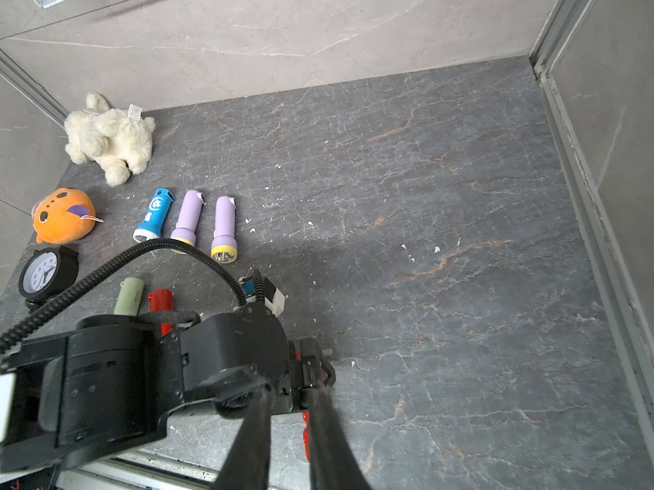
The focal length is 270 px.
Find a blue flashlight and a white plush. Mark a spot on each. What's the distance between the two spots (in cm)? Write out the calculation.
Blue flashlight: at (157, 206), depth ~ 56.5 cm
White plush: at (108, 138), depth ~ 60.8 cm
Offset in the image plane ~ 19.5 cm
Depth offset = 60.8 - 56.5 = 4.3 cm
Total distance = sqrt(offset in the image plane**2 + depth offset**2) = sqrt(19.5**2 + 4.3**2) = 20.0 cm
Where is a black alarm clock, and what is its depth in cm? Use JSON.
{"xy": [49, 274], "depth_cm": 56.6}
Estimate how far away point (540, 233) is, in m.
0.40
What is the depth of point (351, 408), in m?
0.37
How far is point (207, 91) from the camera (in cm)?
69.3
